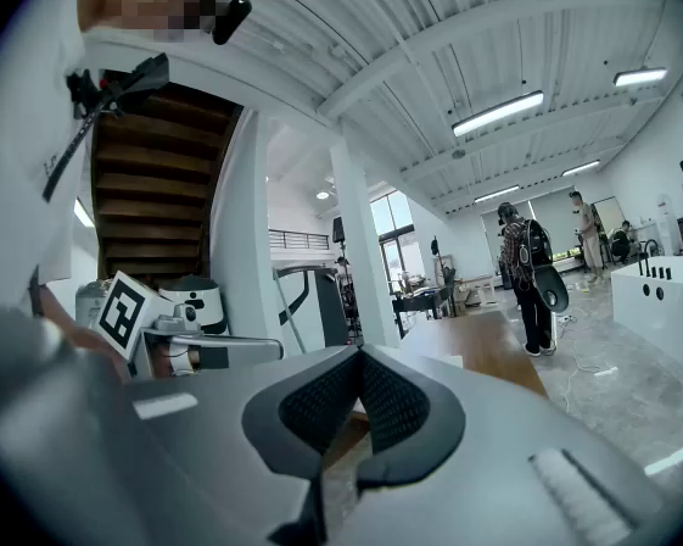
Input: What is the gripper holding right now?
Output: Nothing
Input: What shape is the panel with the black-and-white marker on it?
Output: The marker panel is square.
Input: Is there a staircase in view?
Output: Yes, on the left
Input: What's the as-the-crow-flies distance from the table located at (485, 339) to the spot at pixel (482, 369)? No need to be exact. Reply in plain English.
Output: roughly 0.3 metres
